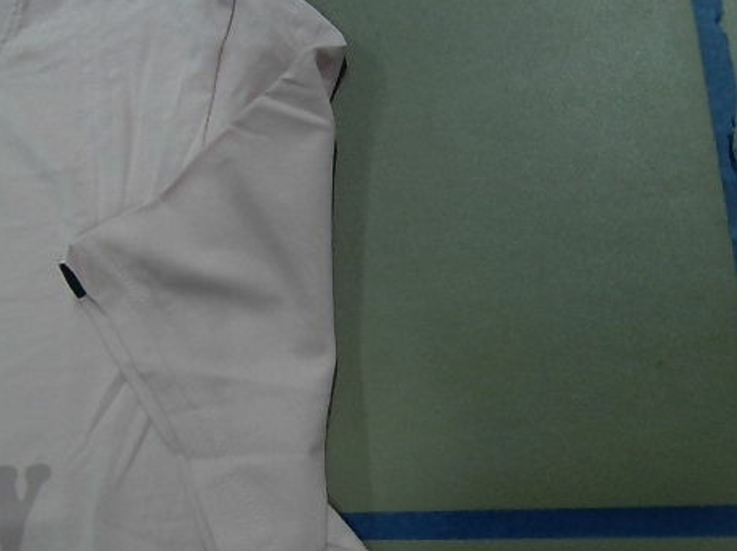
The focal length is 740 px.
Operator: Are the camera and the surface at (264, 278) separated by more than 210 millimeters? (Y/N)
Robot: Y
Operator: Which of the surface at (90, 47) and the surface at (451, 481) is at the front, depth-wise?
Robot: the surface at (451, 481)
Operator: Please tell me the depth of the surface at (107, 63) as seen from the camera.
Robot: 335 millimeters
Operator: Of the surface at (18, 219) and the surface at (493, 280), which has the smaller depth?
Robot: the surface at (493, 280)
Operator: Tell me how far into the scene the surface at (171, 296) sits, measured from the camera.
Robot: 302 millimeters
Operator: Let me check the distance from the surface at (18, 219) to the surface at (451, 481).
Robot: 224 millimeters
